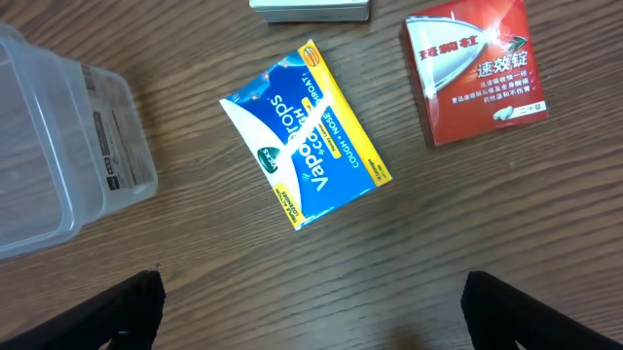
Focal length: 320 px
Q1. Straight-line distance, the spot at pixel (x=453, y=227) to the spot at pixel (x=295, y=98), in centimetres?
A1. 15.6

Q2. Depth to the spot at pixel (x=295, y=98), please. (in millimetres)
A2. 221

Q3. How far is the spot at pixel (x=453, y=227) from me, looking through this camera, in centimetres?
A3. 24.5

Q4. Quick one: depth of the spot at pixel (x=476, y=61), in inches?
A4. 7.9

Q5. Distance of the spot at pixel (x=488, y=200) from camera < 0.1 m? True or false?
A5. False.

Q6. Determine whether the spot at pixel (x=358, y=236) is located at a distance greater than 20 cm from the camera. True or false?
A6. True.

